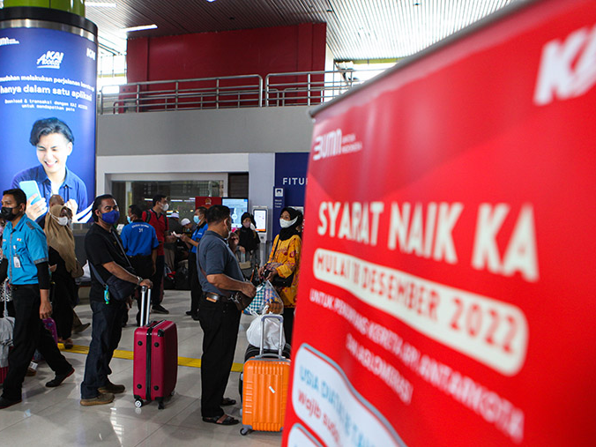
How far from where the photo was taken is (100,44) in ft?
59.9

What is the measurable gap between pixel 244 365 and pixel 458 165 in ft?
10.1

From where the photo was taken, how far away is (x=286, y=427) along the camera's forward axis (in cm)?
170

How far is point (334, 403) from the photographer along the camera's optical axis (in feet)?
4.65

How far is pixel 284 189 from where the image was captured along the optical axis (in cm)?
1241

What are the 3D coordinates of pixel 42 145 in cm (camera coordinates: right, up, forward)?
(-405, 123, 778)

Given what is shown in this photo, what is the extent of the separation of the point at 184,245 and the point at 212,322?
7.29 metres

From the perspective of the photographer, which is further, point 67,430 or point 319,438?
point 67,430

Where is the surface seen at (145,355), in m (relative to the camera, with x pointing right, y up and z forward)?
(-1.27, -1.10, 4.12)

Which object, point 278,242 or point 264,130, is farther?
point 264,130

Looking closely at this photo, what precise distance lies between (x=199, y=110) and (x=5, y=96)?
571cm

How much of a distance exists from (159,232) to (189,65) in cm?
993

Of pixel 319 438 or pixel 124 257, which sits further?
pixel 124 257

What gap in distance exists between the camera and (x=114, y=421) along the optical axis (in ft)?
12.7

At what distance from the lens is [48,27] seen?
300 inches

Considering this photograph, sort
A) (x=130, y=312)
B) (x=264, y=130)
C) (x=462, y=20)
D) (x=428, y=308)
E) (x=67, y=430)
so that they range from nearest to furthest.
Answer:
(x=428, y=308)
(x=67, y=430)
(x=130, y=312)
(x=264, y=130)
(x=462, y=20)

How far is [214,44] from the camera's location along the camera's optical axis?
16.1 m

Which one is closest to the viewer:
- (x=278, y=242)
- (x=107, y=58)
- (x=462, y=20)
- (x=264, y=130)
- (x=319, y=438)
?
(x=319, y=438)

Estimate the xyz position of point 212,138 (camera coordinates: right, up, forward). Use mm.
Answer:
(-2214, 2175, 12817)

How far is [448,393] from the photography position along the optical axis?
940mm

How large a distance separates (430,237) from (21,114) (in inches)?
323

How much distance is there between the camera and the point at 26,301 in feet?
13.3

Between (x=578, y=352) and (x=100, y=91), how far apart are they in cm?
1485
